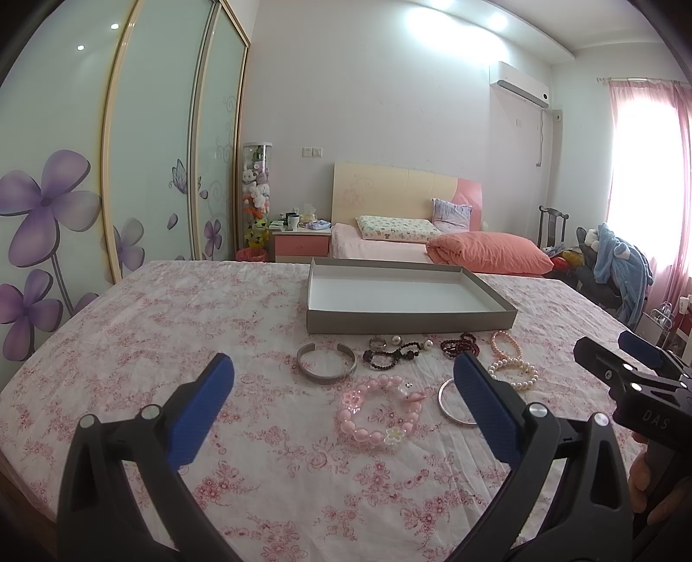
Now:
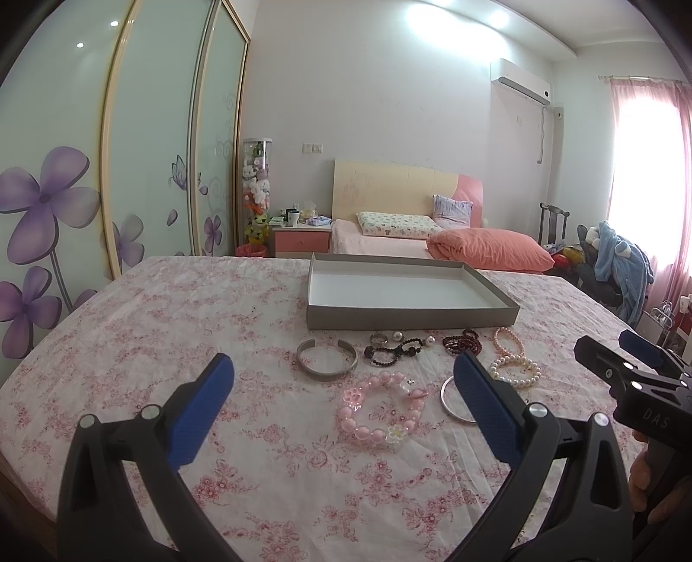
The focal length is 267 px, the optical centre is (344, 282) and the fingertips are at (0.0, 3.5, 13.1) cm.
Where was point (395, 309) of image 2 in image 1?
[395, 314]
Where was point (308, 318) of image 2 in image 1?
[308, 323]
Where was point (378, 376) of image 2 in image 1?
[377, 379]
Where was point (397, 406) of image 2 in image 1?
[395, 408]
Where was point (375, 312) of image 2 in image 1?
[374, 317]
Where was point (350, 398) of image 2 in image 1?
[349, 400]
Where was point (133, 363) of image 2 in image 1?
[136, 367]
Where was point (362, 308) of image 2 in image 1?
[362, 313]
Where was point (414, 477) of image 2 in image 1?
[412, 477]
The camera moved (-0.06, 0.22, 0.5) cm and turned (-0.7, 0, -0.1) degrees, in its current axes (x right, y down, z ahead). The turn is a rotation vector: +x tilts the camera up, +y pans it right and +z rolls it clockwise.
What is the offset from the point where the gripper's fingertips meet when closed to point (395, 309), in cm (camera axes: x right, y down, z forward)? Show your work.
In image 1: (395, 314)
Lens distortion: small
Corrected for the turn = (395, 314) rotated by (0.7, 0, 0.1) degrees = (395, 311)
Shift in y = 311 - 309 = 2 px, too small to triangulate
Depth by eye ≈ 32.8 cm
Right of the camera ≈ 6.4 cm
Down from the camera ≈ 3.4 cm
Offset = (right, down, depth) - fingertips = (6.4, 3.4, 32.8) - (0.0, 3.5, 13.1) = (6.4, -0.1, 19.7) cm
If I closed now, would that point be between the fingertips? no
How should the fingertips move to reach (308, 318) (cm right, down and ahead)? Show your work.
In image 1: (308, 323)
Lens distortion: small
Corrected for the turn = (308, 323) rotated by (0.7, 0, 0.1) degrees = (308, 320)
Shift in y = 320 - 318 = 2 px, too small to triangulate
Depth by eye ≈ 32.6 cm
Right of the camera ≈ -4.6 cm
Down from the camera ≈ 4.5 cm
Offset = (right, down, depth) - fingertips = (-4.6, 4.5, 32.6) - (0.0, 3.5, 13.1) = (-4.6, 1.0, 19.5) cm
If I closed now, would that point be between the fingertips? no
